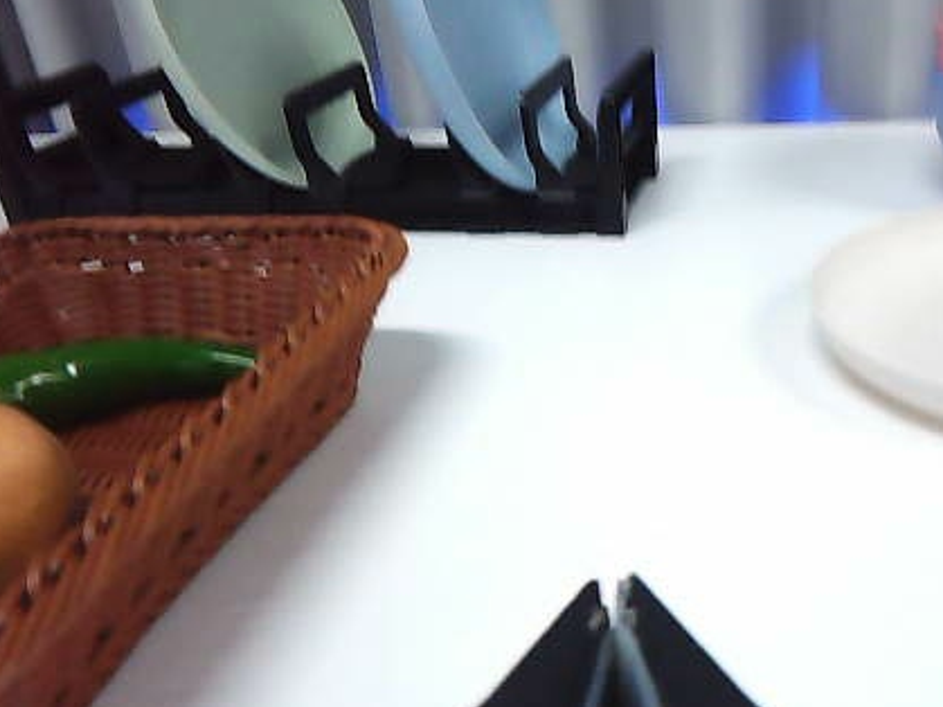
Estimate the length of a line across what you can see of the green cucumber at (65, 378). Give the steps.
Physical size ~ 3.1 cm
Edges: (59, 345), (74, 425)
Apparent size = sqrt((74 - 59)**2 + (425 - 345)**2) = 81 px
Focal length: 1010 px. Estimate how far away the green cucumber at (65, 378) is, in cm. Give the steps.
Distance = focal length * physical size / apparent size = 1010 * 3.1 / 81 = 38.7 cm
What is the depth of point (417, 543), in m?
0.346
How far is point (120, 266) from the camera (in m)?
0.450
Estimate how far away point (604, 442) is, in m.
0.396
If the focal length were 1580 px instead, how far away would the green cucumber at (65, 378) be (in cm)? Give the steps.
Distance = focal length * physical size / apparent size = 1580 * 3.1 / 81 = 60.5 cm
